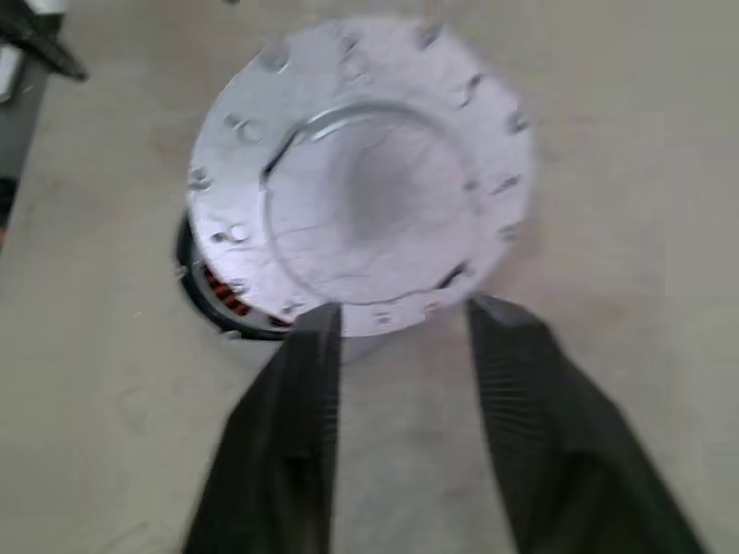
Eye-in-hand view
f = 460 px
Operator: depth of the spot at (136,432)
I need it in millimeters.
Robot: 167
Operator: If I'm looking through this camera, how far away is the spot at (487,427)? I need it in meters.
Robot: 0.087
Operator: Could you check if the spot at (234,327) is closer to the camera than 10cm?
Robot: no
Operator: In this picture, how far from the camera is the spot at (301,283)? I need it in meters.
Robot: 0.124
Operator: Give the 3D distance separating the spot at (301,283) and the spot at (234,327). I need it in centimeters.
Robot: 4.8
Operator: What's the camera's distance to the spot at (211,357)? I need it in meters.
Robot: 0.180
